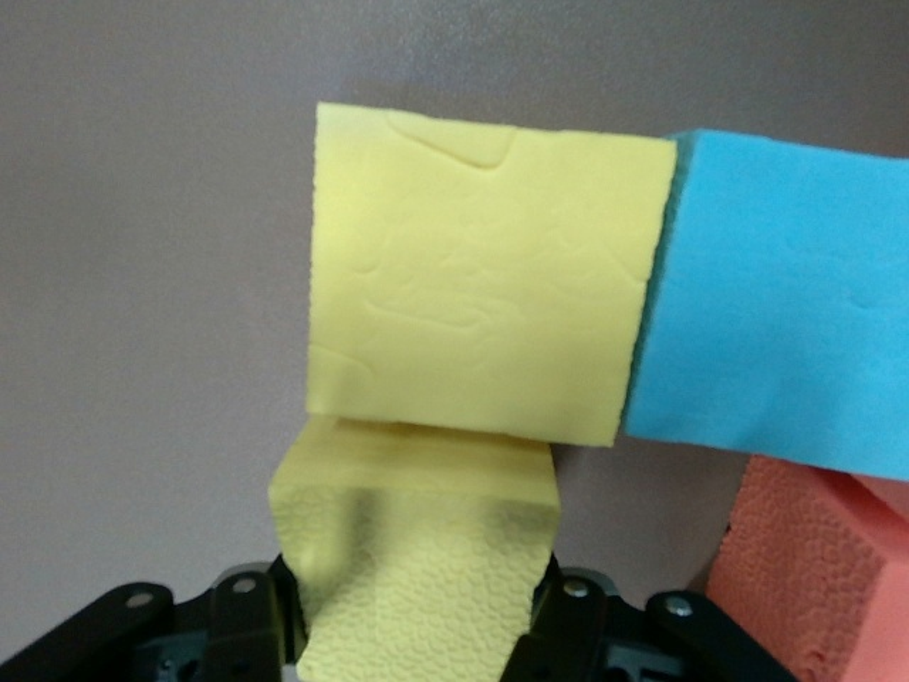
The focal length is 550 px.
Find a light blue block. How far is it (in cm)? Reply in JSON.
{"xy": [774, 344], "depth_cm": 10.5}
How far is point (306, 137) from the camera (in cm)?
15.2
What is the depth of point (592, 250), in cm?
10.2
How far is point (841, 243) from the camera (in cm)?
9.9
